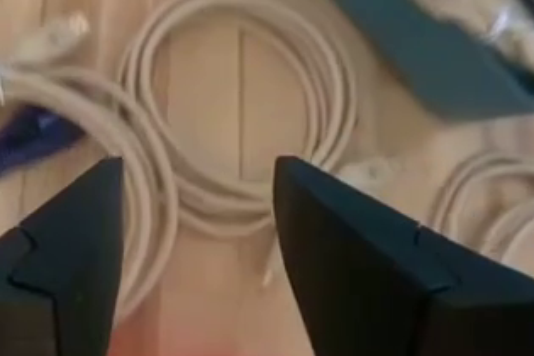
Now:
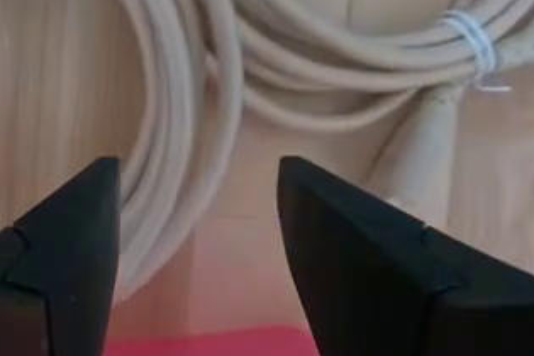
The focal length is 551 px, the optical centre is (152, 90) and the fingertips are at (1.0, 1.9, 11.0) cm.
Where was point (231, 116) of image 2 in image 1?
[174, 223]
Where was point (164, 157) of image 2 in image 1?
[138, 244]
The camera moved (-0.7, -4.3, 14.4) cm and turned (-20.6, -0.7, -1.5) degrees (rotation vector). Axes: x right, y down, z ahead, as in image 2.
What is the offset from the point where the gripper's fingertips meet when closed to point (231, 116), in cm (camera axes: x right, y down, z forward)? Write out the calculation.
Same point in image 1: (174, 223)
Lens distortion: small
Without the rotation = (174, 223) rotated by (20.6, 0.7, 1.5) degrees = (179, 23)
Parallax in y = 23 - 116 = -93 px
Pixels from centre = 23 - 90 = -67 px
Depth = (focal length · move down - pixels from centre · move ahead) / parallax = (551 · (-4.3) - (-67) · 14.4) / (-93) = (-2369.3 - (-964.8)) / (-93) = -1404.5 / (-93) = 15.1 cm
Right of the camera = (x - centre x) · depth / focal length = (231 - 152) · 15.1 / 551 = 2.2 cm
Down from the camera = (y - centre y) · depth / focal length = (116 - 90) · 15.1 / 551 = 0.7 cm
Offset = (right, down, depth) - fingertips = (2.2, 0.7, 15.1) - (1.0, 1.9, 11.0) = (1.2, -1.2, 4.1) cm
Would the fingertips close on that exact spot? no
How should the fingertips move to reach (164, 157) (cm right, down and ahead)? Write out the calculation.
Same point in image 1: (138, 244)
Lens distortion: small
Without the rotation = (138, 244) rotated by (20.6, 0.7, 1.5) degrees = (144, 42)
Parallax in y = 42 - 157 = -115 px
Pixels from centre = 42 - 90 = -48 px
Depth = (focal length · move down - pixels from centre · move ahead) / parallax = (551 · (-4.3) - (-48) · 14.4) / (-115) = (-2369.3 - (-691.2)) / (-115) = -1678.1 / (-115) = 14.6 cm
Right of the camera = (x - centre x) · depth / focal length = (164 - 152) · 14.6 / 551 = 0.3 cm
Down from the camera = (y - centre y) · depth / focal length = (157 - 90) · 14.6 / 551 = 1.8 cm
Offset = (right, down, depth) - fingertips = (0.3, 1.8, 14.6) - (1.0, 1.9, 11.0) = (-0.7, -0.1, 3.6) cm
Would the fingertips close on that exact spot? no
